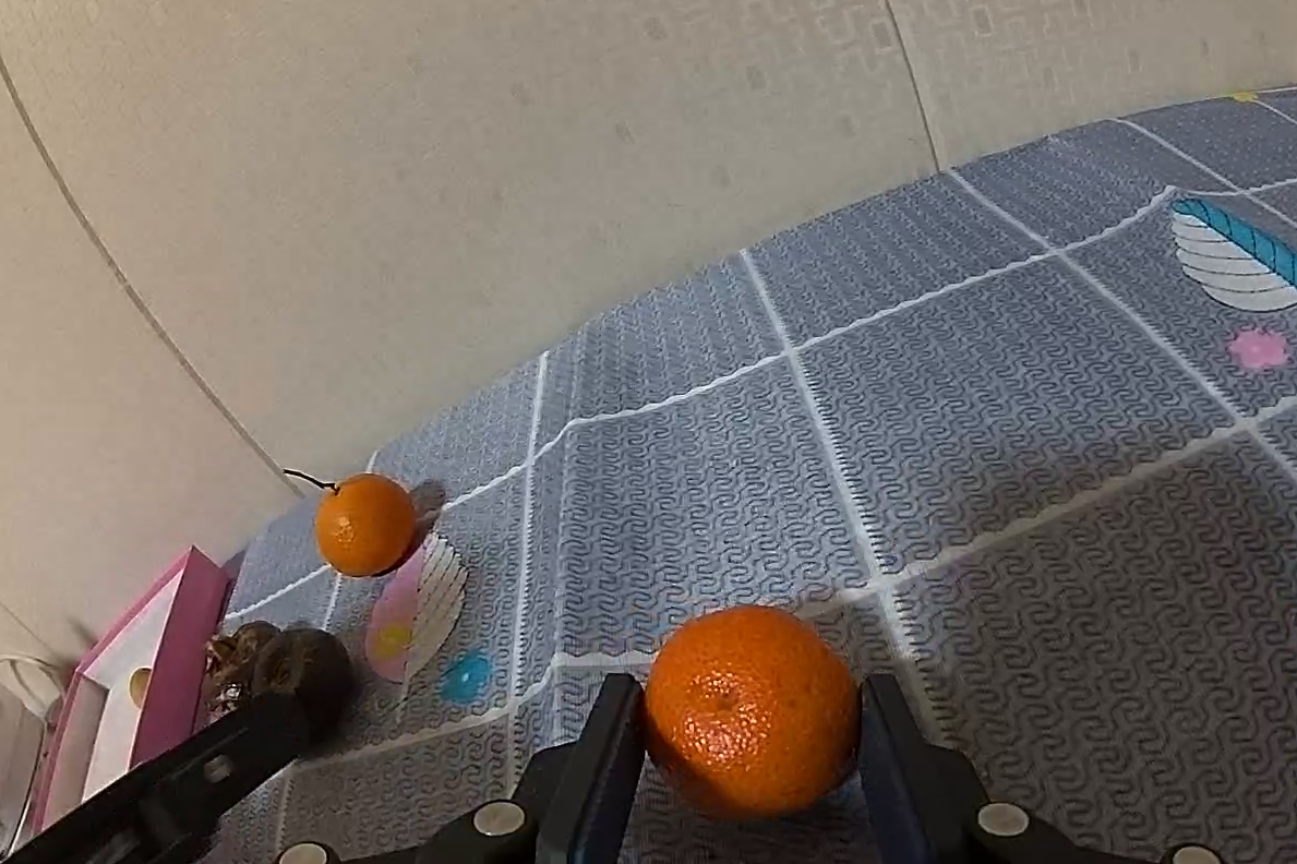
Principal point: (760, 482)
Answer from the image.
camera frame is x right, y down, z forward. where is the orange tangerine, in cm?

0.1, 3.3, 10.1

